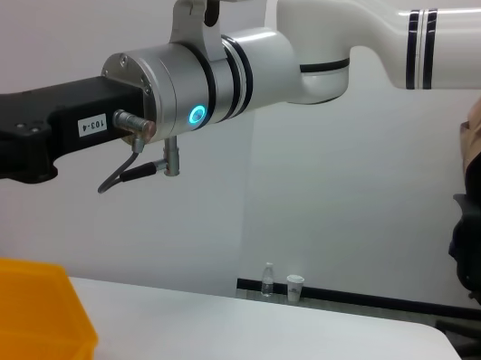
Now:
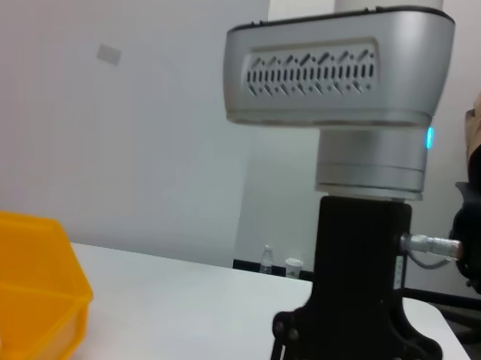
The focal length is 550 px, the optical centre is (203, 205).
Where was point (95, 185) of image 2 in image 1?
[95, 219]
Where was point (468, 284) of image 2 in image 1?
[471, 296]
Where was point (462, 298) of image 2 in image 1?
[465, 310]
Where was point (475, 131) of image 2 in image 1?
[470, 143]
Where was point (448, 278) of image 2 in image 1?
[450, 289]
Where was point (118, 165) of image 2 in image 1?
[117, 198]
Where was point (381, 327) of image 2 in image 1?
moved
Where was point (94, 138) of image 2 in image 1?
[93, 172]
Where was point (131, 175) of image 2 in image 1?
[131, 208]
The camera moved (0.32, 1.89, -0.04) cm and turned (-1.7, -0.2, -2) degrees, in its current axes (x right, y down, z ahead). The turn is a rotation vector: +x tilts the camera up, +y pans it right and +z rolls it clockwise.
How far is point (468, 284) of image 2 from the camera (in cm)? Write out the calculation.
In image 1: (471, 296)
Lens distortion: small
With the camera's turn undone = (471, 296) rotated by (1.7, 0.2, 2) degrees = (469, 289)
Disparity in y = 289 - 284 = 5 px, too small to triangulate
Estimated depth ≈ 212.4 cm
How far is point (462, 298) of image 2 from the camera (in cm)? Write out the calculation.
In image 1: (465, 310)
Lens distortion: small
With the camera's turn undone = (465, 310) rotated by (1.7, 0.2, 2) degrees = (462, 302)
Disparity in y = 302 - 298 = 4 px, too small to triangulate
Estimated depth ≈ 282.8 cm
